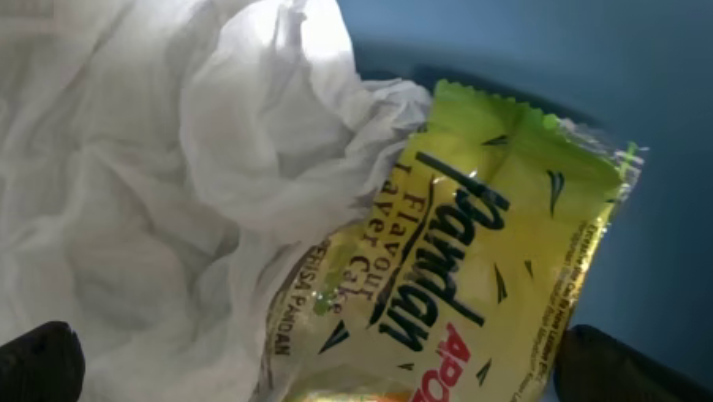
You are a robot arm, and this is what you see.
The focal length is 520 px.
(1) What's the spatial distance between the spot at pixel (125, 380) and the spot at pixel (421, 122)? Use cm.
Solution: ~8.7 centimetres.
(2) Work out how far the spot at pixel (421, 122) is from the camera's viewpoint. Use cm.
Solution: ~10.9 centimetres.
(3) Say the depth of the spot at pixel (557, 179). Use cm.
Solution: ~10.0 centimetres.
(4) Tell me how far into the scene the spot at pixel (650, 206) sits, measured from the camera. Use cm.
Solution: ~10.0 centimetres.
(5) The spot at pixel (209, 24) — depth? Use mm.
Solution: ~105 millimetres.
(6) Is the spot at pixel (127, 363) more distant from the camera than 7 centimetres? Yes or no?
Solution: Yes.
